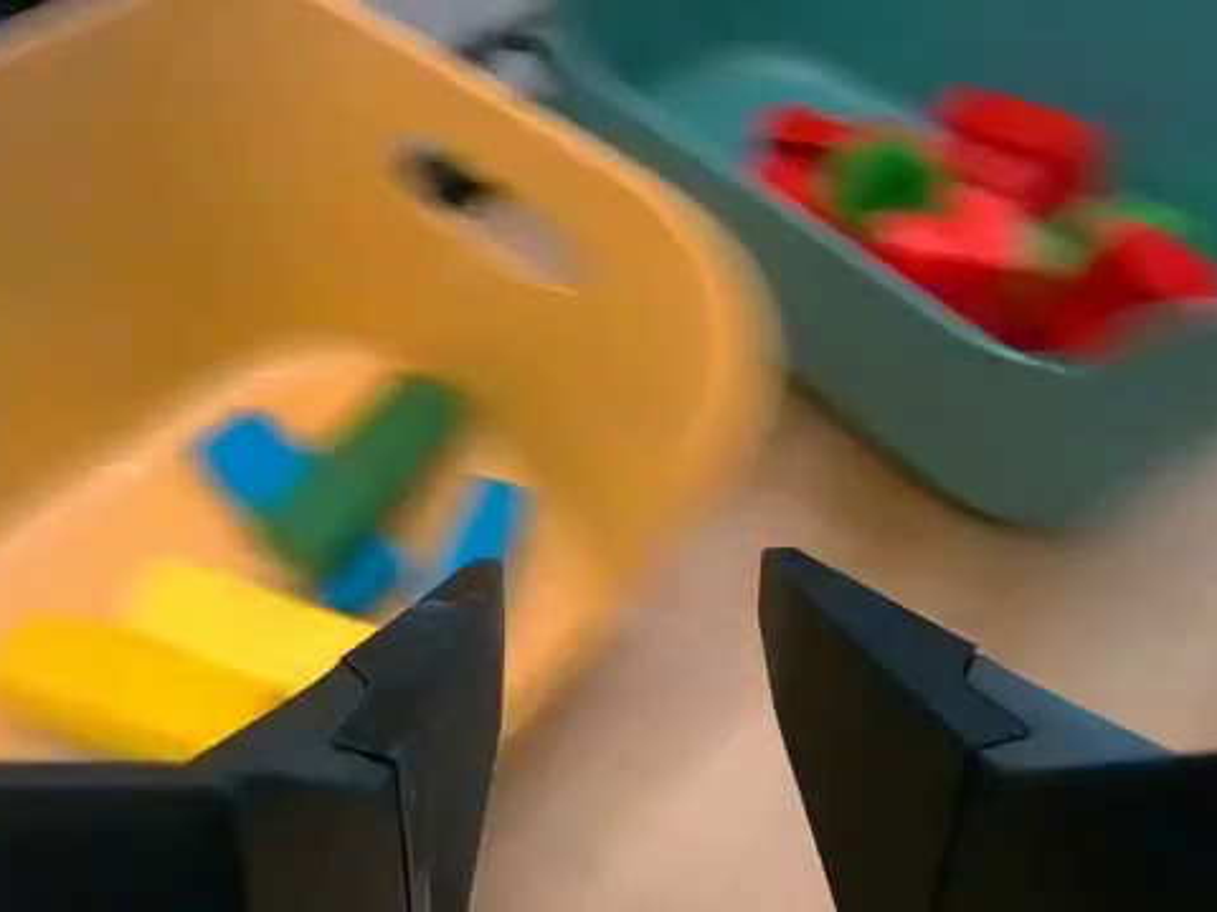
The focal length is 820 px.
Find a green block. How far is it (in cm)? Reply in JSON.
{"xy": [353, 485], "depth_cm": 23.5}
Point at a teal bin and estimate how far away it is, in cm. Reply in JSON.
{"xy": [1210, 77], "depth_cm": 27.9}
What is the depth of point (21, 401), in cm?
22.7
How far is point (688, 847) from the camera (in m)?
0.207
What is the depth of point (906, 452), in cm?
26.3
